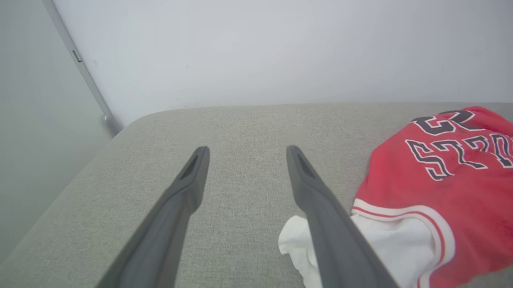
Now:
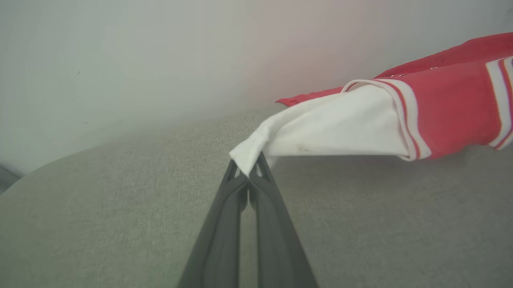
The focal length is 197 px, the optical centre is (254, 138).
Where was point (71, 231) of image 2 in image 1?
[175, 134]
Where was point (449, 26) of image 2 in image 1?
[438, 65]
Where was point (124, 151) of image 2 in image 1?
[200, 108]
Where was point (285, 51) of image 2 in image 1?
[308, 68]
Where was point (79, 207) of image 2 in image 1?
[178, 126]
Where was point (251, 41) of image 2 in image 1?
[286, 58]
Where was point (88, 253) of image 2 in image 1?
[187, 141]
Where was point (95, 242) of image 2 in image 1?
[190, 138]
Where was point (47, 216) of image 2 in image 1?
[159, 128]
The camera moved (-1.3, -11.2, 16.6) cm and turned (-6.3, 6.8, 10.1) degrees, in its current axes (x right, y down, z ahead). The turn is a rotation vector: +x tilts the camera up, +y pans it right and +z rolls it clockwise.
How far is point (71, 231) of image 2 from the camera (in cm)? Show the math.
Same point in image 1: (175, 134)
Lens distortion: too large to triangulate
Estimated depth ≈ 18.7 cm
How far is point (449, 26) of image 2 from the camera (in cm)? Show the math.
Same point in image 1: (438, 65)
Lens distortion: too large to triangulate
Estimated depth ≈ 40.9 cm
